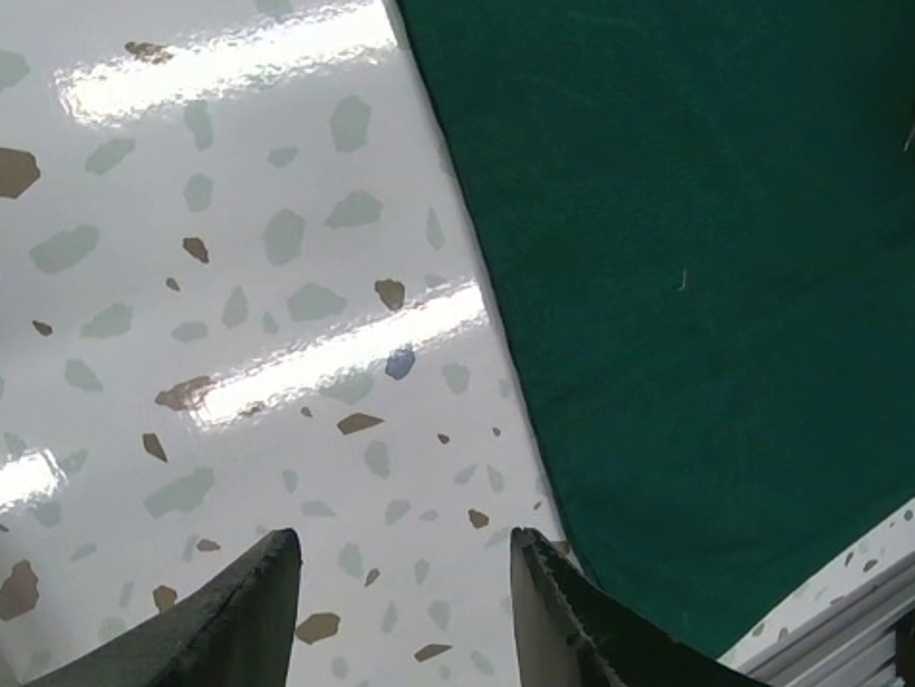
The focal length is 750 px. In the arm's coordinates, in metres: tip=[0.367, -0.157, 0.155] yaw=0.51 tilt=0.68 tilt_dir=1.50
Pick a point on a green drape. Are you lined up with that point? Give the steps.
Green drape: at (762, 344)
Spot straight below the gripper: (260, 377)
Error right in the picture ≈ 0.249 m
Error up in the picture ≈ -0.006 m (measured parallel to the ground, though from here the point appears above the landing spot)
Picture right, in the arm's axes = (cos(yaw), sin(yaw)) = (cos(0.51), sin(0.51)) = (0.873, 0.488)
Picture up, in the arm's axes = (-sin(yaw), cos(yaw)) = (-0.488, 0.873)
Move = error right × picture right + error up × picture up = 0.249 × (0.873, 0.488) + (-0.006) × (-0.488, 0.873) = (0.220, 0.116) m
Target = tip + move = (0.367, -0.157) + (0.220, 0.116) = (0.587, -0.041) m
Length of the move = √(0.220² + 0.116²) = 0.249 m
Lined up (within 0.02 m)? 0.249 ≥ 0.02, so no
